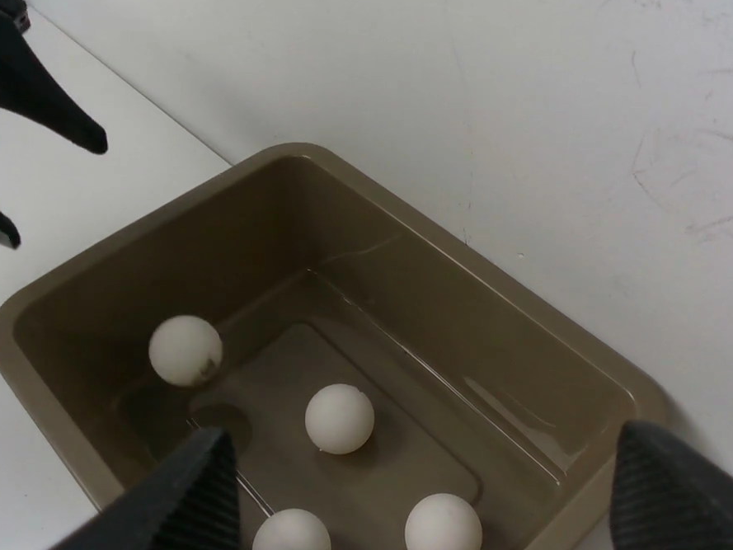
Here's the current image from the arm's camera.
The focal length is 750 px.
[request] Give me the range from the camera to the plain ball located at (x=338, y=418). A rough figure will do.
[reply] ~42 cm
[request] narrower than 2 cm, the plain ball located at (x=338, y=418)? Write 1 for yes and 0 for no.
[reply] 0
